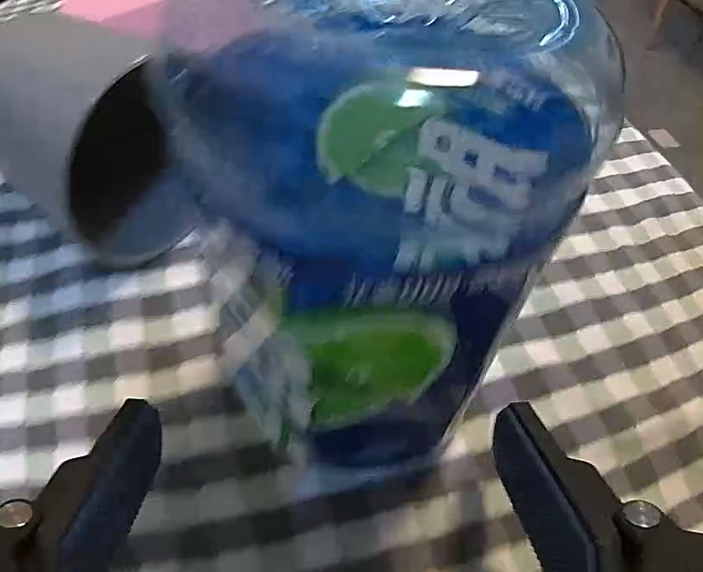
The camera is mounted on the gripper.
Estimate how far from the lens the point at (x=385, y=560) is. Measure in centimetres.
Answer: Its depth is about 11.7 centimetres.
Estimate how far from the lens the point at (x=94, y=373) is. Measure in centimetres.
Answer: Its depth is about 14.3 centimetres.
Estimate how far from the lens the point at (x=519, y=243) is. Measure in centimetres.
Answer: Its depth is about 6.4 centimetres.
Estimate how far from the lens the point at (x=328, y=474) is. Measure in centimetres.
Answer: Its depth is about 13.0 centimetres.
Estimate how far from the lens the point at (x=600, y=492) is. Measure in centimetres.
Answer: Its depth is about 8.0 centimetres.
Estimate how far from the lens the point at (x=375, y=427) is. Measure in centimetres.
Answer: Its depth is about 10.4 centimetres.
